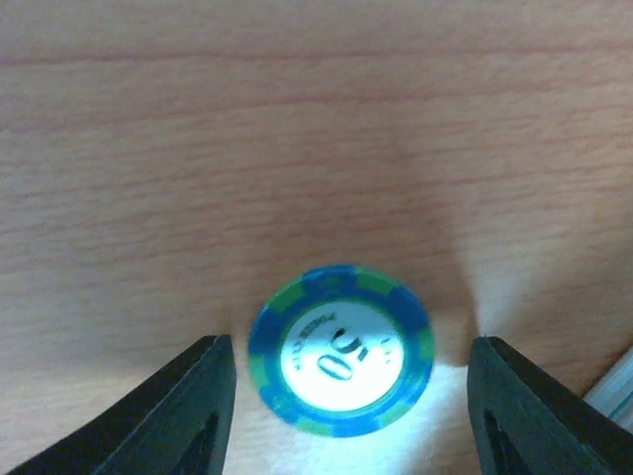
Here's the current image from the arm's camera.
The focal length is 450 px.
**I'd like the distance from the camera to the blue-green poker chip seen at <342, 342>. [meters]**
0.096 meters

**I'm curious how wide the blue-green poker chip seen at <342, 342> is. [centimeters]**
4.0 centimeters

